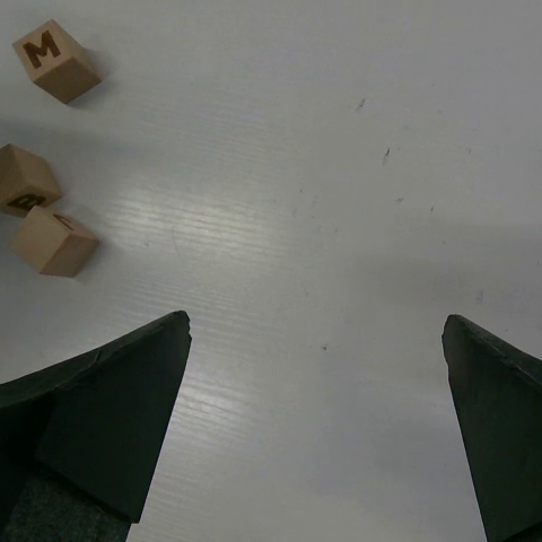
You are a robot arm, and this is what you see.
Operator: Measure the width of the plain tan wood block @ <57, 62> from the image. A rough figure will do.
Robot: 4 cm
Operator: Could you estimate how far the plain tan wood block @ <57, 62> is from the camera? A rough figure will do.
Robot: 26 cm
